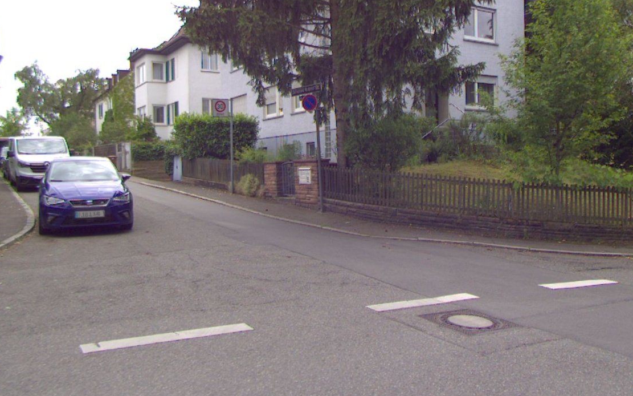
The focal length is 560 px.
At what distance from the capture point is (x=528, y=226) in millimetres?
12426

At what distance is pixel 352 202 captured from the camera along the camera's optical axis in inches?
547

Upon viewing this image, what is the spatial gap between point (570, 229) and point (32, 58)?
66.4 metres

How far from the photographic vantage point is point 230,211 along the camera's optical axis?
46.1 ft

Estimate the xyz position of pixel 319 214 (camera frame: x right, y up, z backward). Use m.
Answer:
(0.08, -0.37, -13.66)

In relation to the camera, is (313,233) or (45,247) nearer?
(45,247)

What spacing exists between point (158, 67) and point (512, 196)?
32197 mm

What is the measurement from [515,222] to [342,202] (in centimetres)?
415

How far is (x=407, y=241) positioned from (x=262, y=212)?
15.1 feet

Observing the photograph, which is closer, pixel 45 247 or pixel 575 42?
pixel 45 247

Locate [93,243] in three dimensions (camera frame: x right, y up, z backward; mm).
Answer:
(-3691, -717, -9321)

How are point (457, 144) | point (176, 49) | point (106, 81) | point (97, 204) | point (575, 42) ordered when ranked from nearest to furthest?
point (97, 204), point (575, 42), point (457, 144), point (176, 49), point (106, 81)

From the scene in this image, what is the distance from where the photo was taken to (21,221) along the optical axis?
11.3 m

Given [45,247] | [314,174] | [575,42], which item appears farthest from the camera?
[314,174]

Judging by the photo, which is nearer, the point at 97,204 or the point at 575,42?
the point at 97,204

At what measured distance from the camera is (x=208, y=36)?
11985 mm

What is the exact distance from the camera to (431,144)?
60.6 feet

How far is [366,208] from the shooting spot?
1367cm

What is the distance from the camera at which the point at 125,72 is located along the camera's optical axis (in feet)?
177

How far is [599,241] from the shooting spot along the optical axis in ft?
38.8

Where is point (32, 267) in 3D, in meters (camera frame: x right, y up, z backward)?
(-3.79, -0.89, -7.52)

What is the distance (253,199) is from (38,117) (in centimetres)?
6128

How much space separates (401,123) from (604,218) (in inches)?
198
